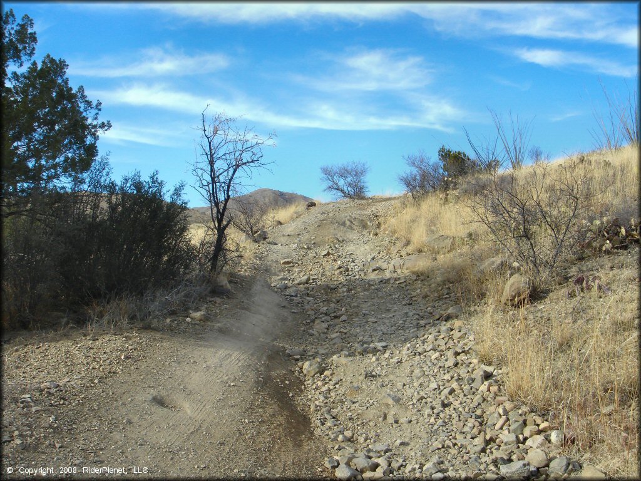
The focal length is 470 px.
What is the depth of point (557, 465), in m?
3.78
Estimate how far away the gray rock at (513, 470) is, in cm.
386.3
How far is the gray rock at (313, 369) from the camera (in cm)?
599.6
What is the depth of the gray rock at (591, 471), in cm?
364.8
